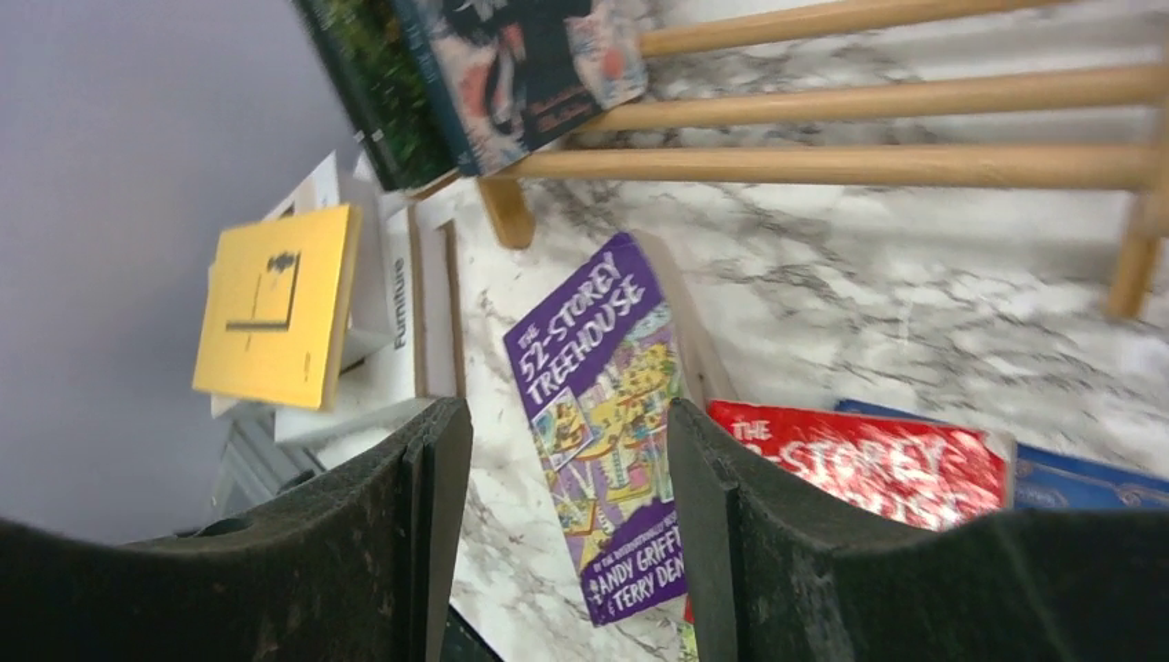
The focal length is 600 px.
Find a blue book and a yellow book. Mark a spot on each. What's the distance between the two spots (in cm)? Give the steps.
Blue book: at (1060, 482), depth ≈ 22.4 cm
Yellow book: at (281, 269), depth ≈ 46.8 cm
Gap in the image plane ≈ 43.3 cm
Depth gap = 46.8 - 22.4 = 24.4 cm
Distance = √(gap in the image plane² + depth gap²) = √(43.3² + 24.4²) = 49.7 cm
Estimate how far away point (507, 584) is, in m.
0.41
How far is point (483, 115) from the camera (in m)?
0.31
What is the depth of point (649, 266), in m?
0.34
